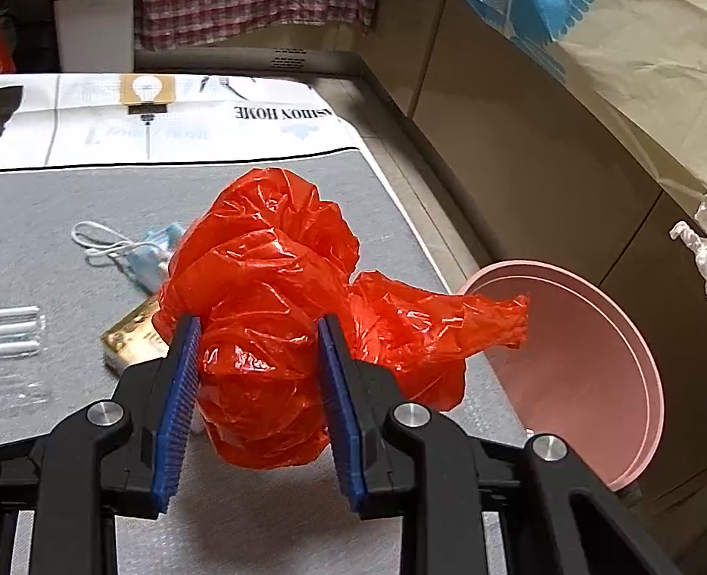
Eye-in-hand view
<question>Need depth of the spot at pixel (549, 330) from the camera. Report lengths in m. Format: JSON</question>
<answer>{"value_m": 0.497}</answer>
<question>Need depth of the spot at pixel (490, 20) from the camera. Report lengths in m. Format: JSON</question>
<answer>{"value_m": 0.629}</answer>
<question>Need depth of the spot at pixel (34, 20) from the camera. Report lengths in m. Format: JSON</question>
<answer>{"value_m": 0.764}</answer>
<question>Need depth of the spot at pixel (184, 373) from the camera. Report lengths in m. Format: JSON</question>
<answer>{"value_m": 0.092}</answer>
